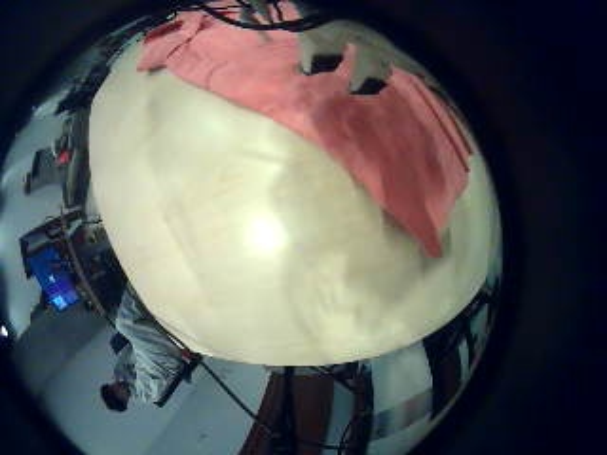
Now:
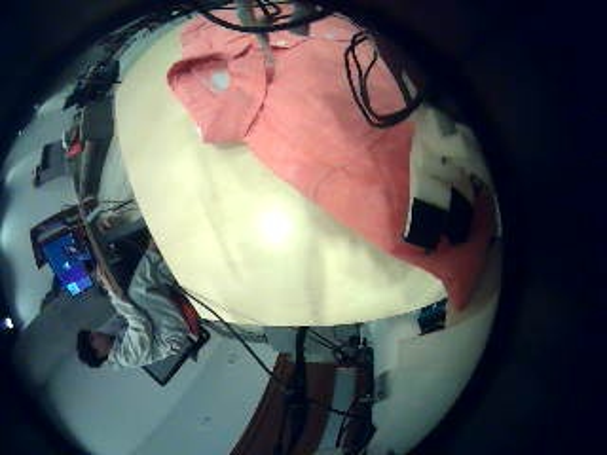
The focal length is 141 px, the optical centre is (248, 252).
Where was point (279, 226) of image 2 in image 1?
[253, 257]
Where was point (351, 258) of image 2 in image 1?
[353, 297]
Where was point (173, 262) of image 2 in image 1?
[143, 291]
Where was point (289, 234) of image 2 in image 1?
[267, 267]
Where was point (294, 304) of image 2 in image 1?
[280, 346]
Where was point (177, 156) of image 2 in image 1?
[134, 168]
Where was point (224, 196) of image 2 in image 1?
[182, 216]
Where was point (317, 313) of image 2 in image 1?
[308, 355]
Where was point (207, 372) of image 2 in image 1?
[200, 390]
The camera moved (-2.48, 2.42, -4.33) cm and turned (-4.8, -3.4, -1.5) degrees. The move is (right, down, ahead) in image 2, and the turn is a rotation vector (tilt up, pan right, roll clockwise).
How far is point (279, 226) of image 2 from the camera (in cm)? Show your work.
Match in image 1: (253, 257)
Lens distortion: small
Without the rotation = (253, 257) rotated by (4.8, 3.4, 1.5) degrees = (261, 245)
Parallax in y = 245 − 226 = 19 px
Pixels from centre = 245 − 252 = -7 px
Depth = (focal length × move down − pixels from centre × move ahead) ÷ parallax = (141 × 2.42 − (-7) × (-4.33)) ÷ 19 = (341.22 − 30.31) ÷ 19 = 310.91 ÷ 19 = 16.4 cm
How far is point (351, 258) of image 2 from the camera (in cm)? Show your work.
Match in image 1: (353, 297)
Lens distortion: too large to triangulate
Depth ≈ 13.8 cm
